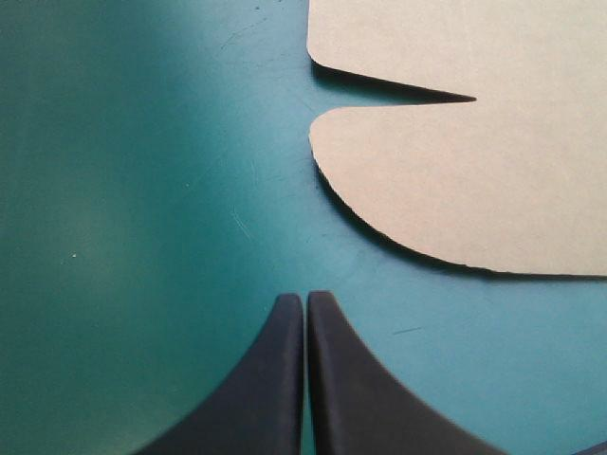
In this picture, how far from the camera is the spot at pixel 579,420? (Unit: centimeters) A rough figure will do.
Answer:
About 21 cm from the camera.
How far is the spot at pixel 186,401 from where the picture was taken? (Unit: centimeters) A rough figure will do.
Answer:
Somewhere near 22 cm.
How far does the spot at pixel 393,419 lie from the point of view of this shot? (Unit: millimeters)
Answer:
Roughly 66 mm.
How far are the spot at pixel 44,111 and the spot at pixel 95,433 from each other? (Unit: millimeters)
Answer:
Close to 195 mm.
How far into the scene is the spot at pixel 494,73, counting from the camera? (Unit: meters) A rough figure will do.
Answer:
0.29 m.
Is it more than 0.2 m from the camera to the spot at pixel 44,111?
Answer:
Yes
